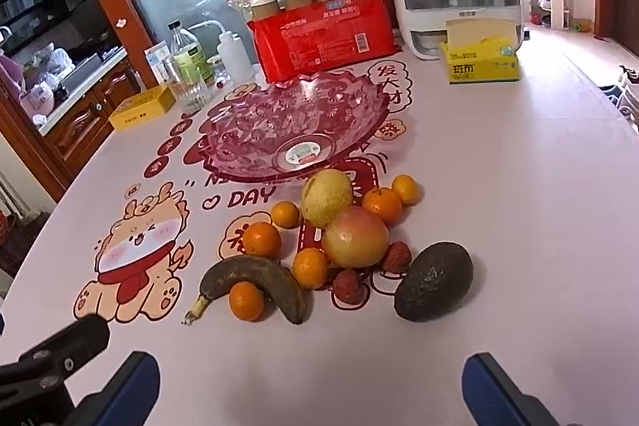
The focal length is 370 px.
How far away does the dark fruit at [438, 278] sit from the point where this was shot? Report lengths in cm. 30.2
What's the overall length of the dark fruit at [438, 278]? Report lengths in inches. 3.1
